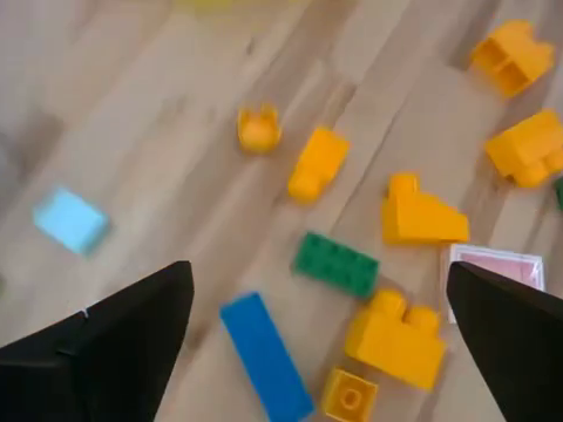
<question>What tool-frame translation puts the tip on the blue brick @ (266,356), in cm?</question>
<answer>It needs 2.8 cm left, 13.7 cm down and 12.9 cm forward.</answer>
<question>Need the left-right offset of the green brick @ (336,264) wrt the fingertips. Use cm.</question>
<answer>Best guess: 2.4 cm right.</answer>
<question>How far away does the green brick @ (336,264) sit from the point where this was shot, in cm?</question>
<answer>It's roughly 29.4 cm from the lens.</answer>
